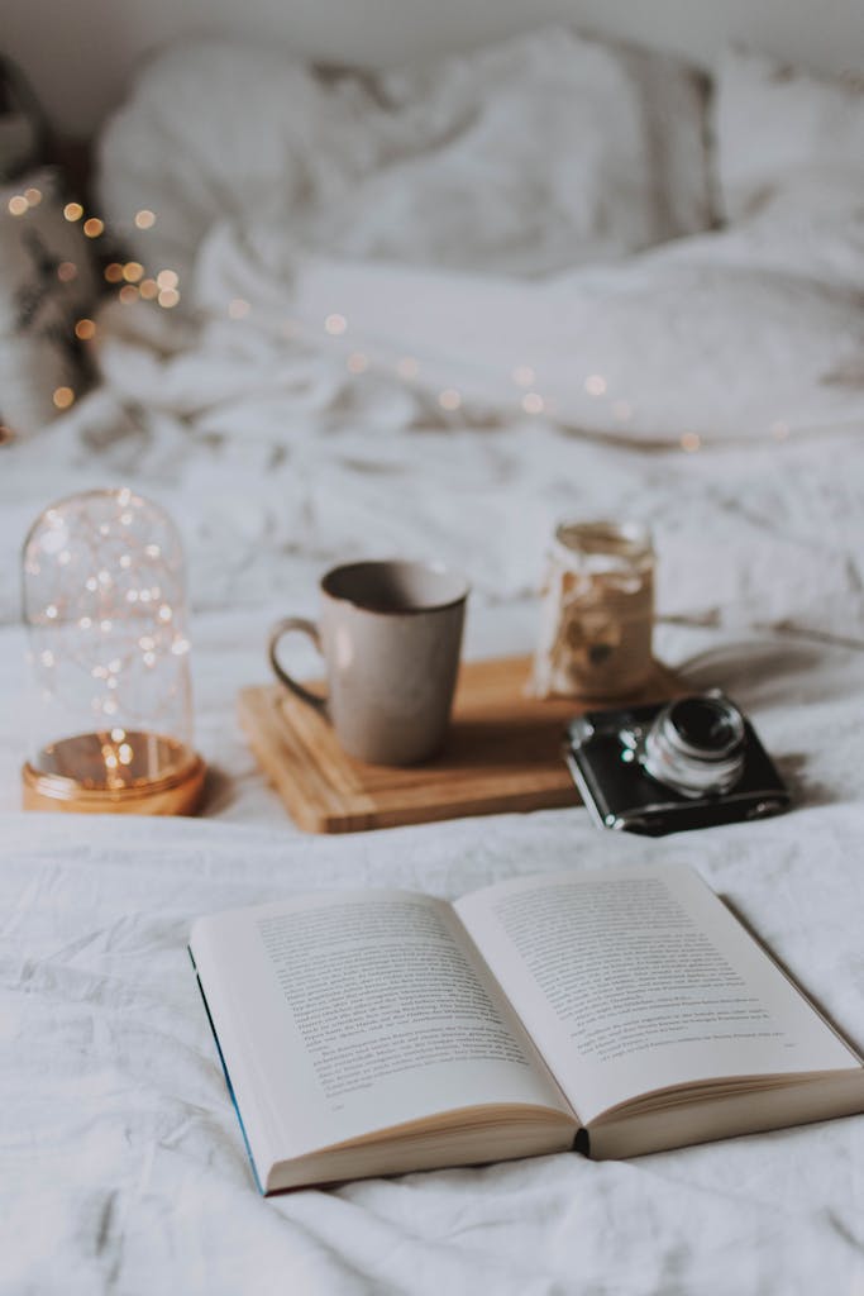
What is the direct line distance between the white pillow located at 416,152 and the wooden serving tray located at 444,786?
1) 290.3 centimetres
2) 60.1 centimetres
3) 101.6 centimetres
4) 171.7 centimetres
3)
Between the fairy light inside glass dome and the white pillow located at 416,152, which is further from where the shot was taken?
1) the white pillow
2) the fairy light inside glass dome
1)
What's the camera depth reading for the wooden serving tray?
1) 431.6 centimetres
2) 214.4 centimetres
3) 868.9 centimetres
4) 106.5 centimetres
4)
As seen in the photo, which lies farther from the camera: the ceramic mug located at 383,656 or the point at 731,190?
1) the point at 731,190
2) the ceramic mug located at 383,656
1)
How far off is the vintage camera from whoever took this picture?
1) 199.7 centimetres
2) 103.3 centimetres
2)
